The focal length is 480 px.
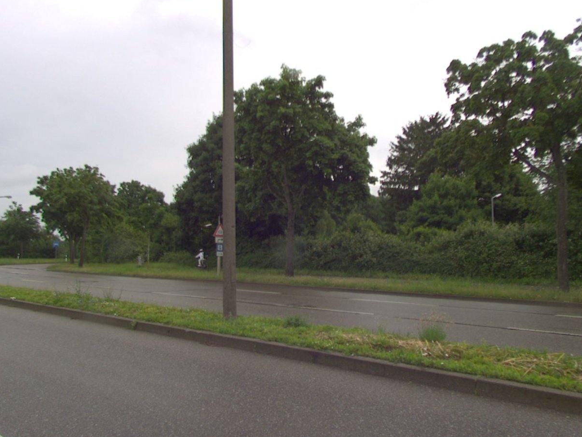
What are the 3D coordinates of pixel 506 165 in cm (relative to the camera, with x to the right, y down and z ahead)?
(895, -212, 2043)

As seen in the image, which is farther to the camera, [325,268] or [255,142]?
[325,268]

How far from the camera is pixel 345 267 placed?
94.3 ft

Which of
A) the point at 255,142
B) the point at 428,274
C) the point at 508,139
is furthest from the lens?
the point at 255,142

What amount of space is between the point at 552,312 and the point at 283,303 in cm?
729

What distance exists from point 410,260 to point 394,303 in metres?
12.0

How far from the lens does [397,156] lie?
55.2m

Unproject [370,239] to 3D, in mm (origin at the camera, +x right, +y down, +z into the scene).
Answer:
(4833, 1234, 29604)

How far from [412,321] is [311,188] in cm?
1852

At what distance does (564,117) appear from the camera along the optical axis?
1506 cm

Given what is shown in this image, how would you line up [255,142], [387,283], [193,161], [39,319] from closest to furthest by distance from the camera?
[39,319] → [387,283] → [255,142] → [193,161]

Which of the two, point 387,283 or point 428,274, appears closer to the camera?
point 387,283

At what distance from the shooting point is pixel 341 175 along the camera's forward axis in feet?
77.3

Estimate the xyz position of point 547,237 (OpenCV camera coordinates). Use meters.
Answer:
(12.00, 0.90, 22.90)

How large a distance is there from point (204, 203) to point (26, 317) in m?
25.2

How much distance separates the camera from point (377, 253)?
28.1 metres

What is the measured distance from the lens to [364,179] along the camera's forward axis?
2298 cm

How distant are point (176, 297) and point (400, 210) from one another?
39.0 metres

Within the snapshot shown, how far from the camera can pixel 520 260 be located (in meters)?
23.1

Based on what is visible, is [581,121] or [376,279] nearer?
[581,121]

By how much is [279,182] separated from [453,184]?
17777mm

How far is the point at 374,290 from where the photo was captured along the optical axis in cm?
1936

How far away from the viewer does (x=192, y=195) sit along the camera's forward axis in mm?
36159
